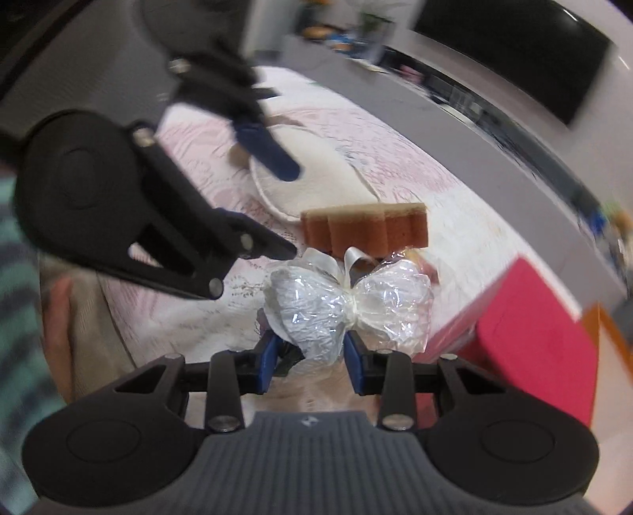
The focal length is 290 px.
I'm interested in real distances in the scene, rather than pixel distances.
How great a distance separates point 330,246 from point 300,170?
7.2cm

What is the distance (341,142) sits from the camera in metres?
0.457

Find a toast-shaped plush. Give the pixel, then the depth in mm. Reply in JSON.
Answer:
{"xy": [364, 229], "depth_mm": 183}

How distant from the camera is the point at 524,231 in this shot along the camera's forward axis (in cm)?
131.2

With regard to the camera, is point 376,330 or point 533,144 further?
point 533,144

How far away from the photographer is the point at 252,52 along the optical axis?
2.030 metres

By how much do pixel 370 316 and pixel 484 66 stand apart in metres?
1.916

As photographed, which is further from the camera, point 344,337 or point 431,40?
point 431,40

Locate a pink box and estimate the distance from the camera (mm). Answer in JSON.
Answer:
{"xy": [533, 349], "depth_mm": 129}

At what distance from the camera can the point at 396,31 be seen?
1.505 m

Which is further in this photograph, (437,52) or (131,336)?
(437,52)

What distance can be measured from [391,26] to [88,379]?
7.652 ft

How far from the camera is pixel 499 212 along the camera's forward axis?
4.552 feet

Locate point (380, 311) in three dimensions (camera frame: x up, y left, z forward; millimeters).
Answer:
(-20, -32, 134)

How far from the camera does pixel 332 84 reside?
184.5 cm

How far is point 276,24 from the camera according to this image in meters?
1.888

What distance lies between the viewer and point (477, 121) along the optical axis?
1.416m

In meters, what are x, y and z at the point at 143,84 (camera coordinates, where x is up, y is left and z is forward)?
(0.065, 0.060, 0.077)

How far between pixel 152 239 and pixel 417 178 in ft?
1.478
